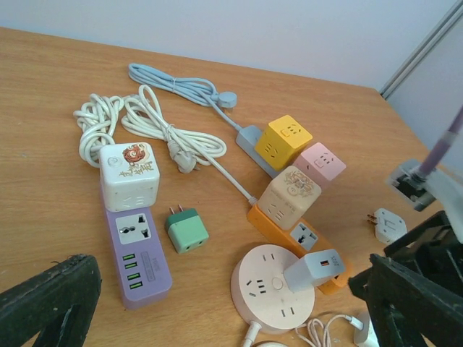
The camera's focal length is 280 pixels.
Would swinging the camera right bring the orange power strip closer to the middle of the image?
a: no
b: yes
b
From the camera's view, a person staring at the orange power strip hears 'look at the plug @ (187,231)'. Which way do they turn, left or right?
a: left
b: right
a
